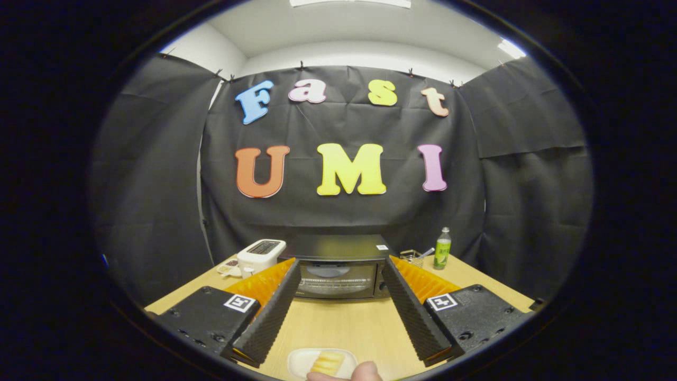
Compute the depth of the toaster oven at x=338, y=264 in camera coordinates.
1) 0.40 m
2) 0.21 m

1) 0.40 m

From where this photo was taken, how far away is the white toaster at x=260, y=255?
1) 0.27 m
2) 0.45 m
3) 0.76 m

2) 0.45 m

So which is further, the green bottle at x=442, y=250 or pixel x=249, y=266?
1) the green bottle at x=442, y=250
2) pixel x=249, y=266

1) the green bottle at x=442, y=250

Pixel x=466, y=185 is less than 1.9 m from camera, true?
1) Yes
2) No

1) Yes

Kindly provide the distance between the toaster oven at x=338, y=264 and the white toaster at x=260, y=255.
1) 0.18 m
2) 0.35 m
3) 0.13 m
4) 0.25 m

4) 0.25 m

